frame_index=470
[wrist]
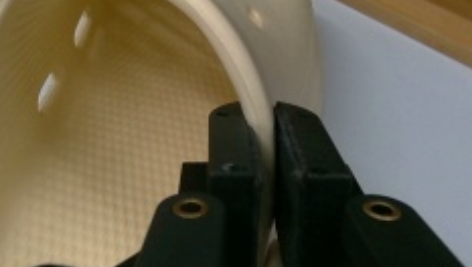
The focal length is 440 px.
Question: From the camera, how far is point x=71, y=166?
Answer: 6.7 inches

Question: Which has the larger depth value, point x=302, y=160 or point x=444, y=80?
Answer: point x=444, y=80

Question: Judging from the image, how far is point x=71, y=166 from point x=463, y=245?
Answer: 6.1 inches

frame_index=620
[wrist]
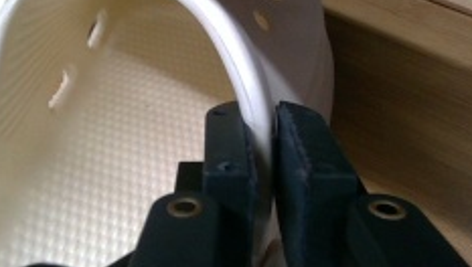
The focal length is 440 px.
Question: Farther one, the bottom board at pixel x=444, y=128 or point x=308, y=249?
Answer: the bottom board at pixel x=444, y=128

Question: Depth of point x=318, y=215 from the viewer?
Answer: 2.9 inches

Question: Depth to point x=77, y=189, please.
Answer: 6.9 inches

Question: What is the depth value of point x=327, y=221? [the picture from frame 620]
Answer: 3.0 inches

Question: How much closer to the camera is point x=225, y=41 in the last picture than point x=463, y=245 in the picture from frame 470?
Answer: 3.2 inches

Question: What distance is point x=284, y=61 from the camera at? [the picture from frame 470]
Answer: 5.3 inches

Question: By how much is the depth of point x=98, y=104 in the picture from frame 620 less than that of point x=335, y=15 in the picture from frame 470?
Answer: 2.3 inches

